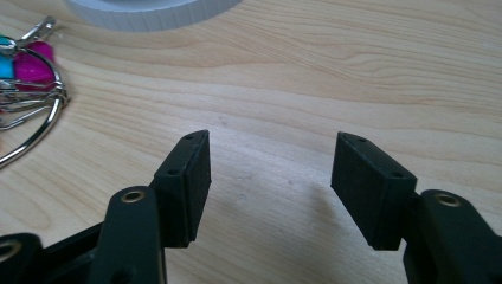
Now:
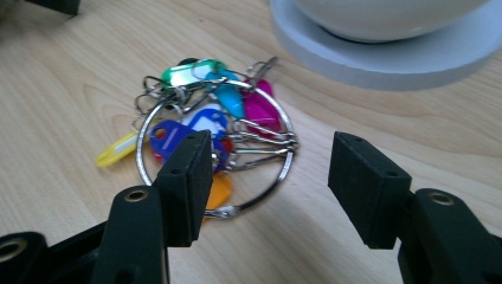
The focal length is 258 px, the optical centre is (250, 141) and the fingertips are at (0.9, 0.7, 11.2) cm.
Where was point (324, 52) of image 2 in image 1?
[95, 3]
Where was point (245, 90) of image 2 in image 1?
[11, 52]
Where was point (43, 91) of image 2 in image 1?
out of view
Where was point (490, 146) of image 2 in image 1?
[242, 55]
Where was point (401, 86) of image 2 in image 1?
[174, 22]
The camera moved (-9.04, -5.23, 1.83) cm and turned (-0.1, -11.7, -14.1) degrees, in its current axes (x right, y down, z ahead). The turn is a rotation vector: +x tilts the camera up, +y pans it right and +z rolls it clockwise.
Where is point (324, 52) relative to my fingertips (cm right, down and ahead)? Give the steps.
Same point in image 1: (95, 3)
Lens distortion: small
Corrected for the turn = (95, 3) rotated by (0.1, 11.7, 14.1) degrees = (193, -11)
Disparity in x = 193 − 324 = -131 px
Pixels from centre = 193 − 250 = -57 px
Depth = (focal length × move right − pixels from centre × move ahead) ÷ disparity = (258 × (-9.04) − (-57) × 1.83) ÷ (-131) = (-2332.32 − (-104.31)) ÷ (-131) = -2228.01 ÷ (-131) = 17.0 cm
Right of the camera = (x − centre x) × depth ÷ focal length = (324 − 250) × 17.0 ÷ 258 = 4.9 cm
Down from the camera = (y − centre y) × depth ÷ focal length = (52 − 141) × 17.0 ÷ 258 = -5.9 cm
From the fingertips = (right, down, depth) − fingertips = (4.9, -5.9, 17.0) − (0.9, 0.7, 11.2) = (4.0, -6.6, 5.8) cm
Between the fingers? no
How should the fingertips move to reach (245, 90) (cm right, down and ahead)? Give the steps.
Same point in image 1: (11, 52)
Lens distortion: small
Corrected for the turn = (11, 52) rotated by (0.1, 11.7, 14.1) degrees = (117, 21)
Disparity in x = 117 − 245 = -128 px
Pixels from centre = 117 − 250 = -133 px
Depth = (focal length × move right − pixels from centre × move ahead) ÷ disparity = (258 × (-9.04) − (-133) × 1.83) ÷ (-128) = (-2332.32 − (-243.39)) ÷ (-128) = -2088.93 ÷ (-128) = 16.3 cm
Right of the camera = (x − centre x) × depth ÷ focal length = (245 − 250) × 16.3 ÷ 258 = -0.3 cm
Down from the camera = (y − centre y) × depth ÷ focal length = (90 − 141) × 16.3 ÷ 258 = -3.2 cm
From the fingertips = (right, down, depth) − fingertips = (-0.3, -3.2, 16.3) − (0.9, 0.7, 11.2) = (-1.2, -3.9, 5.1) cm
Between the fingers? no
